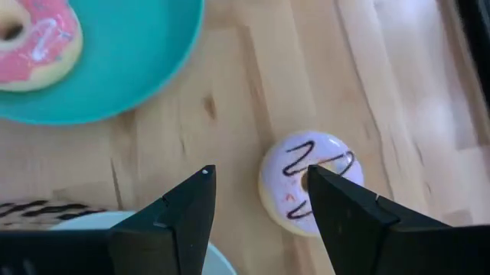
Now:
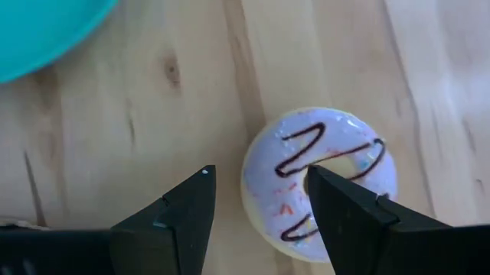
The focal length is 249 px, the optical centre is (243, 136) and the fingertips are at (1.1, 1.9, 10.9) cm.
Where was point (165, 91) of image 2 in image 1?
[207, 121]
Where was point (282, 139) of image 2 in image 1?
[286, 151]
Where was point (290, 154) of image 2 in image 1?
[292, 161]
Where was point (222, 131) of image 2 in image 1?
[244, 146]
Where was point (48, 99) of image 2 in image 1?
[128, 128]
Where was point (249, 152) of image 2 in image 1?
[264, 160]
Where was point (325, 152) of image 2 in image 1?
[315, 159]
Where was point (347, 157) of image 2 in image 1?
[329, 163]
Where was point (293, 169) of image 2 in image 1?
[294, 170]
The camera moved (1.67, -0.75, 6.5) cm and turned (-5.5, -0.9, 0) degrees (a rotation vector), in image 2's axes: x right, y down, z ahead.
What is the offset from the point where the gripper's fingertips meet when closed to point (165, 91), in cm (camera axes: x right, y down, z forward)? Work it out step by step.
In image 1: (207, 121)
Lens distortion: small
Corrected for the turn = (207, 121) rotated by (5.5, 0.9, 0) degrees = (211, 97)
Shift in x = 211 - 165 = 46 px
Pixels from centre = 211 - 243 = -32 px
Depth = (focal length · move right - pixels from centre · move ahead) / shift = (249 · 1.67 - (-32) · 6.5) / 46 = (415.83 - (-208)) / 46 = 623.83 / 46 = 13.6 cm
Right of the camera = (x - centre x) · depth / focal length = (165 - 243) · 13.6 / 249 = -4.3 cm
Down from the camera = (y - centre y) · depth / focal length = (91 - 136) · 13.6 / 249 = -2.5 cm
From the fingertips = (right, down, depth) - fingertips = (-4.3, -2.5, 13.6) - (1.1, 1.9, 10.9) = (-5.4, -4.4, 2.7) cm
Would the fingertips close on that exact spot? no
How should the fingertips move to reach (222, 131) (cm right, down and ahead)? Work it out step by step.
In image 1: (244, 146)
Lens distortion: small
Corrected for the turn = (244, 146) rotated by (5.5, 0.9, 0) degrees = (248, 122)
Shift in x = 248 - 222 = 26 px
Pixels from centre = 248 - 243 = 5 px
Depth = (focal length · move right - pixels from centre · move ahead) / shift = (249 · 1.67 - 5 · 6.5) / 26 = (415.83 - 32.5) / 26 = 383.33 / 26 = 14.7 cm
Right of the camera = (x - centre x) · depth / focal length = (222 - 243) · 14.7 / 249 = -1.2 cm
Down from the camera = (y - centre y) · depth / focal length = (131 - 136) · 14.7 / 249 = -0.3 cm
From the fingertips = (right, down, depth) - fingertips = (-1.2, -0.3, 14.7) - (1.1, 1.9, 10.9) = (-2.3, -2.2, 3.8) cm
Would the fingertips close on that exact spot? no
